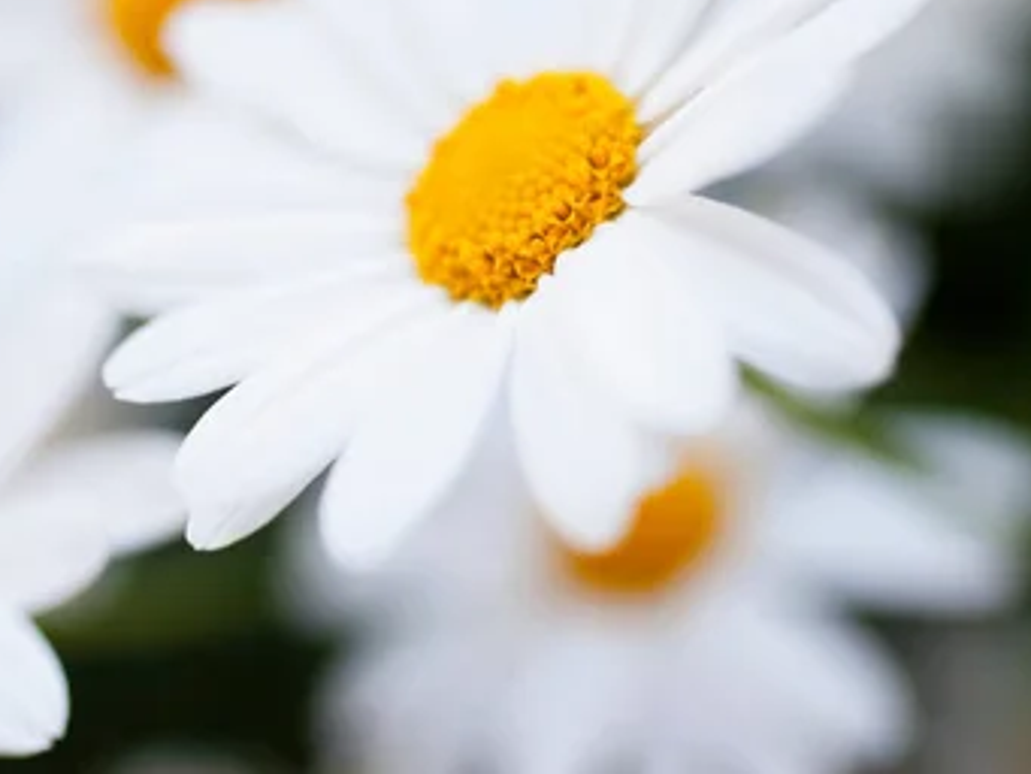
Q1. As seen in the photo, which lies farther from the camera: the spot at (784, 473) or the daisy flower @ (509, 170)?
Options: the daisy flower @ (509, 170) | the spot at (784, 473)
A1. the spot at (784, 473)

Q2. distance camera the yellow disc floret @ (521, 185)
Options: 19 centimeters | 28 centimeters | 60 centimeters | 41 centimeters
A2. 19 centimeters

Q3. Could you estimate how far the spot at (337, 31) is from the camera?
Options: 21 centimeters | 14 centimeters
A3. 21 centimeters

